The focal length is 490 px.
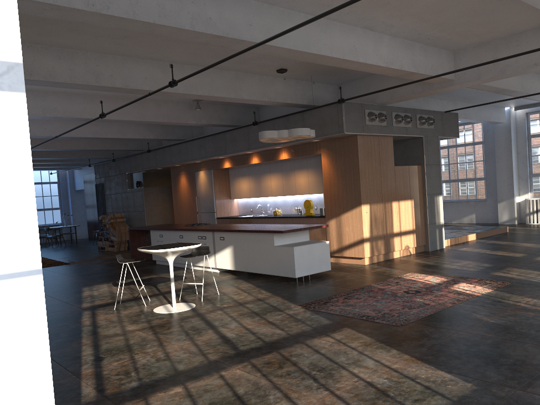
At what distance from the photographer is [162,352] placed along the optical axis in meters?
5.31

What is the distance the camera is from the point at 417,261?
10.0 meters

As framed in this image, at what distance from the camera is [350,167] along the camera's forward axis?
10.2 meters

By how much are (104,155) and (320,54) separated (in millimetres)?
14619

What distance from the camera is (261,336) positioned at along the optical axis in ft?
18.3

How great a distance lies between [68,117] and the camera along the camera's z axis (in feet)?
33.8

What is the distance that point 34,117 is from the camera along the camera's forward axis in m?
10.1

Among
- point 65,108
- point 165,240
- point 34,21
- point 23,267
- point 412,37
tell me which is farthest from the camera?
point 165,240

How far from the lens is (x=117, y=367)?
4.93 metres

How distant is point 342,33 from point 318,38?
0.51 meters

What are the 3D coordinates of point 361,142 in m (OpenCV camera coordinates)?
(1.90, -1.24, 10.11)

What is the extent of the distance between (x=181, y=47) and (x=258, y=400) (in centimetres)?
569

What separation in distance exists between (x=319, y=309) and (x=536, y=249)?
21.5 ft

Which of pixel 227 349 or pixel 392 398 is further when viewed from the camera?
pixel 227 349

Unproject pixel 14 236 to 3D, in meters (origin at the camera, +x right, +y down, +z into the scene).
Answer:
(-0.86, 0.11, 1.69)

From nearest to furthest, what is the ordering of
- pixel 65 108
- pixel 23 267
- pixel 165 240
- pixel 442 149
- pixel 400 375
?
1. pixel 23 267
2. pixel 400 375
3. pixel 65 108
4. pixel 165 240
5. pixel 442 149

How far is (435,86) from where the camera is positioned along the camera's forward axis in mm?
9200

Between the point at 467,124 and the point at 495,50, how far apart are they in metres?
10.2

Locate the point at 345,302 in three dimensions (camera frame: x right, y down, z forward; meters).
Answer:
(1.08, 1.42, 6.87)

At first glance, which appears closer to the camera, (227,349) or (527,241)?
(227,349)

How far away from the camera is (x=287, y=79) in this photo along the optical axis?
10176mm

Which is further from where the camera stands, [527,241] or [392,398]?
[527,241]

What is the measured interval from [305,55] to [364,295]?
3549 millimetres
